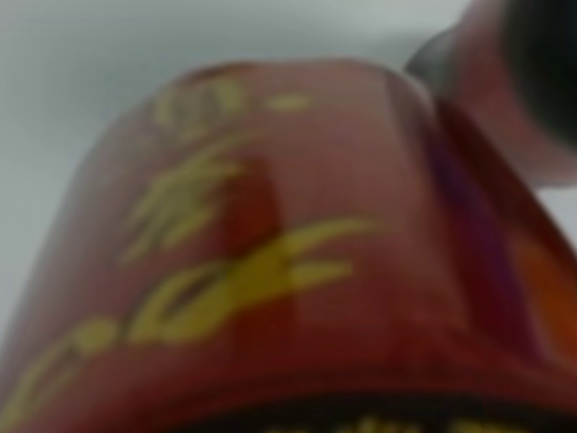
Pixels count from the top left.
**Which is closer: the point at (495, 52), the point at (292, 36)?
[a] the point at (495, 52)
[b] the point at (292, 36)**
[a]

**depth from camera for the point at (95, 63)
[a] 50.4 in
[b] 16.3 in
[c] 28.7 in
[d] 88.5 in**
[b]

**Estimate the camera's range to the point at (355, 60).
[a] 16.5 in
[b] 7.5 in
[c] 36.2 in**
[a]

